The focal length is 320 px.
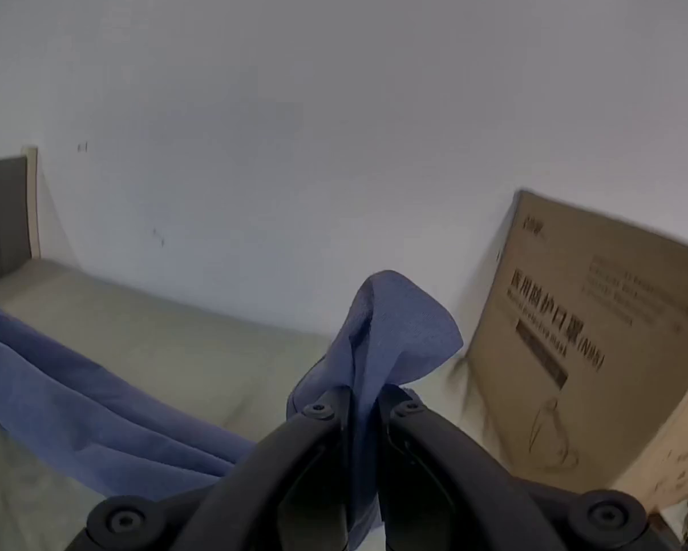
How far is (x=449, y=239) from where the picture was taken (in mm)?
775

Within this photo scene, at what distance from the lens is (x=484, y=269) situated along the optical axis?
79.7 centimetres

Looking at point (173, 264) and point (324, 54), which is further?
point (173, 264)

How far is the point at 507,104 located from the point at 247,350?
85.2cm

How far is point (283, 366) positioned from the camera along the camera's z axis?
0.699m

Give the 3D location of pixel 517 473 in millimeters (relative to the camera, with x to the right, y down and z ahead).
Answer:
(319, 384, 488)

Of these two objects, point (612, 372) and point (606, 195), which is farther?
point (606, 195)

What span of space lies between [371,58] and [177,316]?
2.612 ft

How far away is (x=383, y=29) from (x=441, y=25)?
142 mm

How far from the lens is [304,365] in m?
0.719

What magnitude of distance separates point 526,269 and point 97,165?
1216mm

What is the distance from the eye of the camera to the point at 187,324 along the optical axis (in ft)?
2.500

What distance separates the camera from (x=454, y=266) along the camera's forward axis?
2.621ft

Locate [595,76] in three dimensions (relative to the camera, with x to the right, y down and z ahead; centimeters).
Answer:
(66.8, -52.1, 57.7)

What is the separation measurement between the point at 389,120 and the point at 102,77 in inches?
34.14

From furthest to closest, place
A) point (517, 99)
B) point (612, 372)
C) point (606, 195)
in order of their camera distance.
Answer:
point (606, 195)
point (517, 99)
point (612, 372)

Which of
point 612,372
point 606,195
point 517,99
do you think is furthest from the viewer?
point 606,195

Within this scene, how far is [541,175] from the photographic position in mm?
694

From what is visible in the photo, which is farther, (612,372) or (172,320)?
(172,320)

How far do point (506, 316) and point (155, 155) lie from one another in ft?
3.280

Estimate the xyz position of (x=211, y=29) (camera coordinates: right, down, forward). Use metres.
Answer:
(-0.354, -0.613, 0.626)

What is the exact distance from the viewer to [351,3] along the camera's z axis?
0.589 m

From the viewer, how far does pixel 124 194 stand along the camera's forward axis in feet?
2.606
